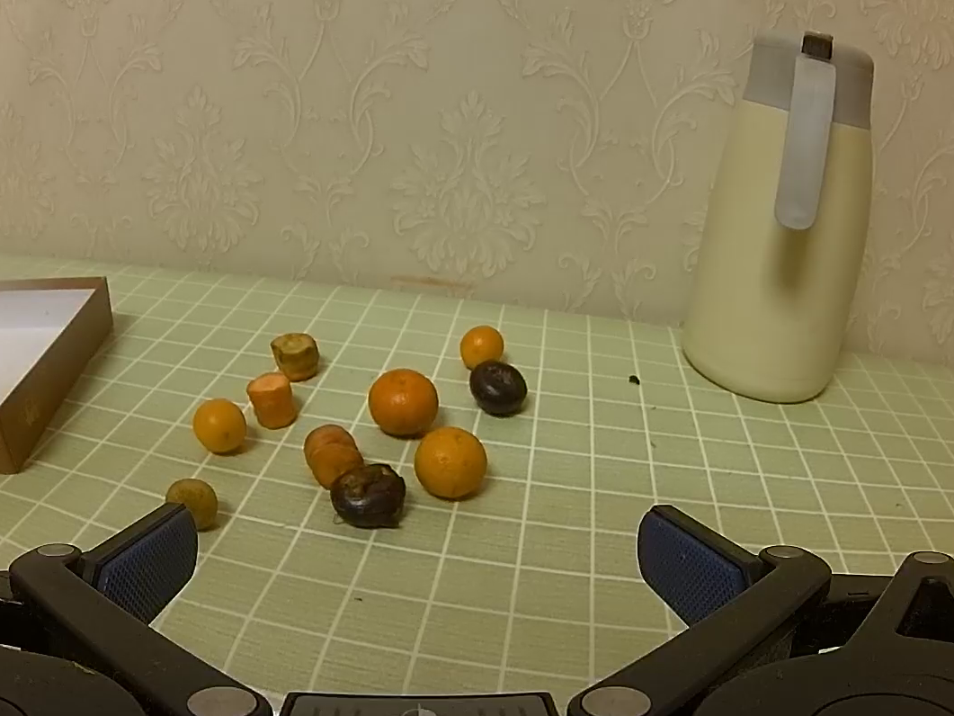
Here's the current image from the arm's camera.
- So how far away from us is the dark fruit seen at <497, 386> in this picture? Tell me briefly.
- It's about 448 mm away.
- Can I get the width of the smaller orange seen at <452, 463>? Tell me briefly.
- Approximately 40 mm.
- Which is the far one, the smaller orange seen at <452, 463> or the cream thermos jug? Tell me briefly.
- The cream thermos jug, by depth.
